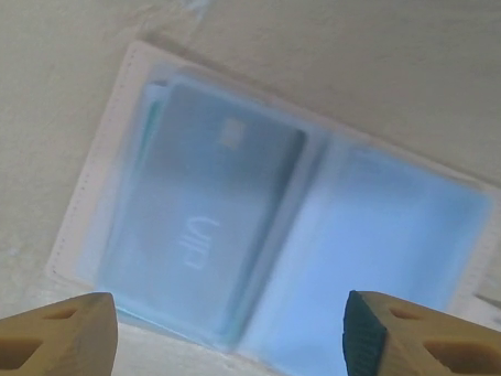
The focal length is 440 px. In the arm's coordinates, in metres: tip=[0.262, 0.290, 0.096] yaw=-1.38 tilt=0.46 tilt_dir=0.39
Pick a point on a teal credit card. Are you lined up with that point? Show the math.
Teal credit card: at (205, 218)
Spot straight below the gripper: (253, 238)
Error right in the image ≈ -0.019 m
Error up in the image ≈ 0.008 m
Image right, in the arm's axes = (cos(yaw), sin(yaw)) = (cos(-1.38), sin(-1.38)) = (0.190, -0.982)
Image up, in the arm's axes = (-sin(yaw), cos(yaw)) = (0.982, 0.190)
Move = error right × image right + error up × image up = -0.019 × (0.190, -0.982) + 0.008 × (0.982, 0.190) = (0.004, 0.020) m
New position = tip + move = (0.262, 0.290) + (0.004, 0.020) = (0.266, 0.310) m
Distance to move = √(0.004² + 0.020²) = 0.02040 m
Lined up (within 0.02 m)? 0.02040 ≥ 0.02, so no
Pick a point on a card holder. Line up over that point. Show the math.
Card holder: at (398, 259)
Spot straight below the gripper: (253, 238)
Error right in the image ≈ 0.056 m
Error up in the image ≈ -0.008 m
Image right, in the arm's axes = (cos(yaw), sin(yaw)) = (cos(-1.38), sin(-1.38)) = (0.190, -0.982)
Image up, in the arm's axes = (-sin(yaw), cos(yaw)) = (0.982, 0.190)
Move = error right × image right + error up × image up = 0.056 × (0.190, -0.982) + (-0.008) × (0.982, 0.190) = (0.003, -0.057) m
New position = tip + move = (0.262, 0.290) + (0.003, -0.057) = (0.265, 0.233) m
Distance to move = √(0.003² + (-0.057)²) = 0.057 m
Already lined up (within 0.02 m)? 0.057 ≥ 0.02, so no
